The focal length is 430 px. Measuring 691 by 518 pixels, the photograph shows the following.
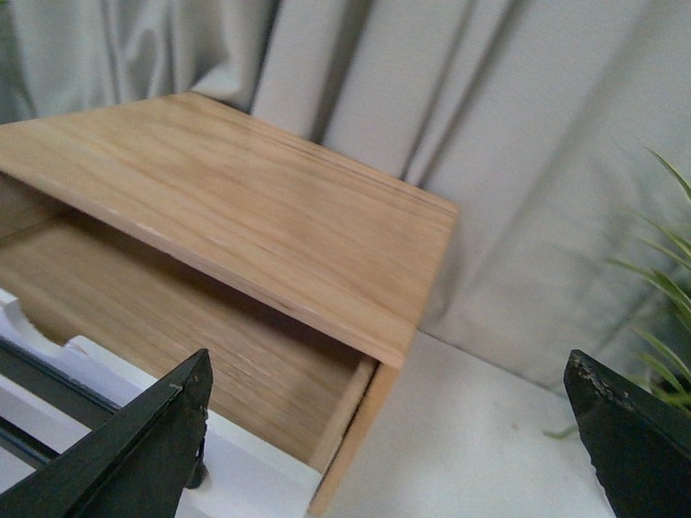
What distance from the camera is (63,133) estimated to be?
13.91 inches

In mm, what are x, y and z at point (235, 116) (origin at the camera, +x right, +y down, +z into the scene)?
(-130, -176, 507)

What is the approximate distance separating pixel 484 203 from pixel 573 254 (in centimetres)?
11.8

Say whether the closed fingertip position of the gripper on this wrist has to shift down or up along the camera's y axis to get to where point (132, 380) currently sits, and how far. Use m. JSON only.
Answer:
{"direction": "down", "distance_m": 0.033}

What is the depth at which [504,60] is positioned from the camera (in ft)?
1.31

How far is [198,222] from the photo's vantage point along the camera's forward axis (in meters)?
0.30

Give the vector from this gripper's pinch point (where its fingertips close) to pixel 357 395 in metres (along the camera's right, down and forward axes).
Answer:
(-0.001, 0.056, 0.155)

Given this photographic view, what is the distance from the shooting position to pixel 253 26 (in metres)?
0.46

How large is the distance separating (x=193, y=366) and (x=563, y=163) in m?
0.45

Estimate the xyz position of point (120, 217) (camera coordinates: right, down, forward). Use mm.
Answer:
(-149, -31, 283)

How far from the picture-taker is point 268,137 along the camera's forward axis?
0.48 m

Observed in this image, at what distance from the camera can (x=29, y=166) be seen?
11.75 inches

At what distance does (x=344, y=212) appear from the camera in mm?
382

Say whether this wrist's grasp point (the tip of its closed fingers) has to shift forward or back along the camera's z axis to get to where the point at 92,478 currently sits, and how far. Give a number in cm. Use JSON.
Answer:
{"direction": "back", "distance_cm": 3.9}

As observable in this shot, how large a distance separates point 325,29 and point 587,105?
26.6cm

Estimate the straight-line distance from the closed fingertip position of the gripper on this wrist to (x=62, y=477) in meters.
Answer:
0.06

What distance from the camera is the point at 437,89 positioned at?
422 mm

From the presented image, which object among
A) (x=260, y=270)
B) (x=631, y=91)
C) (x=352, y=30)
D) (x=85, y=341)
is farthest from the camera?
(x=352, y=30)

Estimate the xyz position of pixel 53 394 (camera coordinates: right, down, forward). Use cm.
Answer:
(-15.1, 6.8, 22.0)

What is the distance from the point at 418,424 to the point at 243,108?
42.4cm

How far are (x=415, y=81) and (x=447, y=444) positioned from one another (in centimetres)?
38.4

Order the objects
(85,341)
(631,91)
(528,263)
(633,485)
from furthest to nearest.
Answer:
(528,263)
(631,91)
(85,341)
(633,485)

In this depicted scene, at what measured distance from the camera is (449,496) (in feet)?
1.37

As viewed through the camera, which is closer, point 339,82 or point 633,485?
point 633,485

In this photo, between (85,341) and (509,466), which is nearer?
(85,341)

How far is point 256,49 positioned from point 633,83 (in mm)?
380

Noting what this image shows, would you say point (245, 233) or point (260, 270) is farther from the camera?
point (245, 233)
